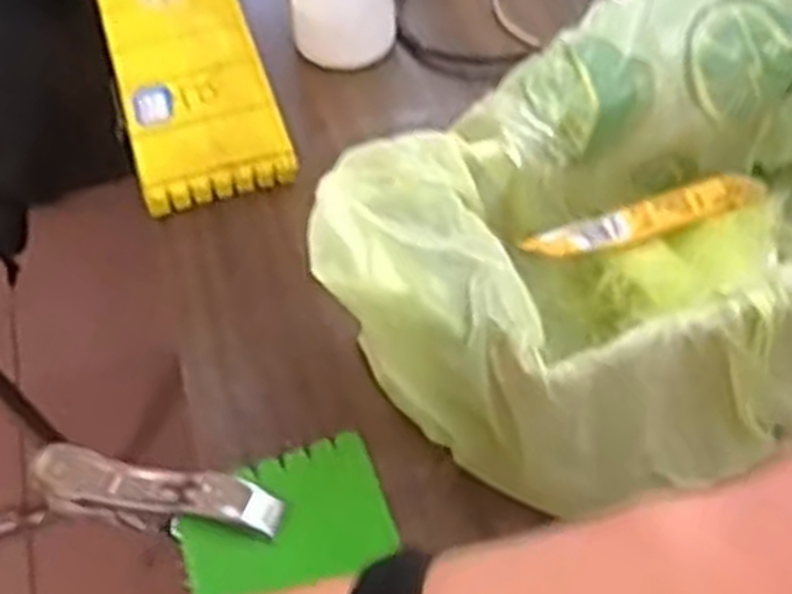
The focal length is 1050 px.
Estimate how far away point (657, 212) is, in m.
0.46
